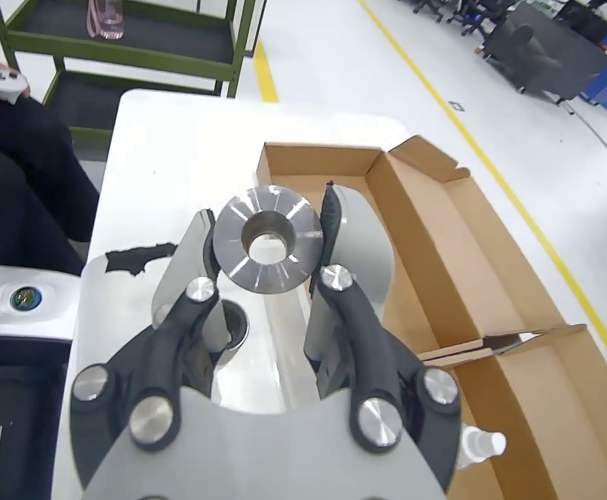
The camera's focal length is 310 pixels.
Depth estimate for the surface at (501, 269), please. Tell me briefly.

The depth at the surface at (501, 269) is 54.9 cm.

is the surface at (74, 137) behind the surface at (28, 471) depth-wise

Yes

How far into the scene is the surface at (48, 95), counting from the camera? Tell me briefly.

The surface at (48, 95) sits 92.6 cm from the camera.

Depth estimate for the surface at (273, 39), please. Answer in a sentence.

Looking through the camera, the surface at (273, 39) is about 195.4 cm away.

